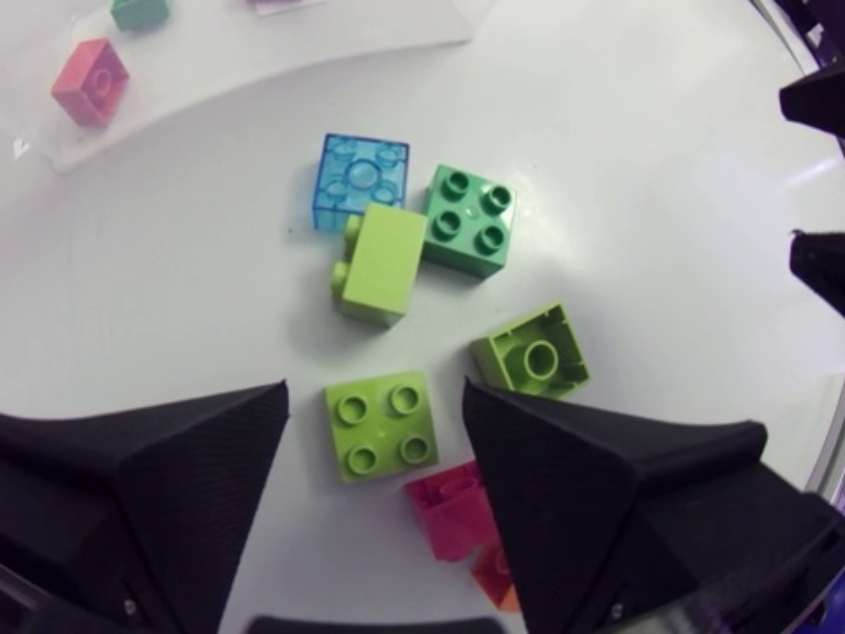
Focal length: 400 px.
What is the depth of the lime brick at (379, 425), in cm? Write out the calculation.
Physical size ≈ 3.2 cm
Opposite edges: (332, 435), (432, 416)
Apparent size = √((432 − 332)² + (435 − 416)²) = 102 px
Distance from the camera = focal length × physical size / apparent size = 400 × 3.2 / 102 = 12.5 cm
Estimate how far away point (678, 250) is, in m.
0.166
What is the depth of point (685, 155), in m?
0.182
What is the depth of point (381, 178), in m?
0.136
